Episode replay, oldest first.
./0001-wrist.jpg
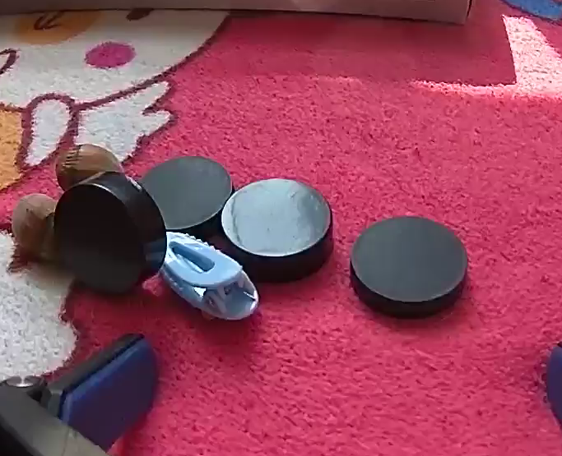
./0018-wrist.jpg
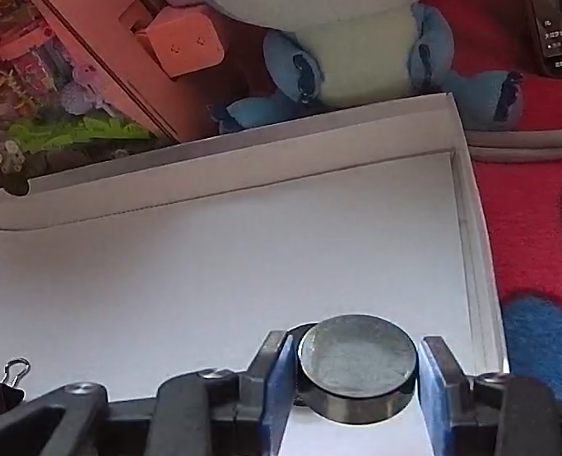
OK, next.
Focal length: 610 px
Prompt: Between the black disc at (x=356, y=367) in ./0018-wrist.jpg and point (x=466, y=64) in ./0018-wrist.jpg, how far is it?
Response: Close to 25 cm.

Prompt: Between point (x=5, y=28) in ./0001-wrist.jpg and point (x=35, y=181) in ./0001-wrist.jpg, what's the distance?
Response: Roughly 14 cm in a straight line.

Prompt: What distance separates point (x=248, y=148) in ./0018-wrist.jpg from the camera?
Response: It's about 31 cm away.

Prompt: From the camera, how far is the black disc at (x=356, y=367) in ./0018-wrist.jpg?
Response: Approximately 14 cm.

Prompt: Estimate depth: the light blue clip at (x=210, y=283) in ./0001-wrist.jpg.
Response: 15 cm.

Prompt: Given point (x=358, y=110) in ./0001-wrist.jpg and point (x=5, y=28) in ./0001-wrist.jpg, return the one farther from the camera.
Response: That would be point (x=5, y=28) in ./0001-wrist.jpg.

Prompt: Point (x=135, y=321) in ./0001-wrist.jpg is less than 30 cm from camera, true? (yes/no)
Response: Yes

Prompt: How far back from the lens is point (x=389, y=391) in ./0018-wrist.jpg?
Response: Somewhere near 13 cm.

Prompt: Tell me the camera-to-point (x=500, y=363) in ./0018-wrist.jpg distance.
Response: Looks like 17 cm.

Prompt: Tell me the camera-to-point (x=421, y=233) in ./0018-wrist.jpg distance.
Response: It's 26 cm away.

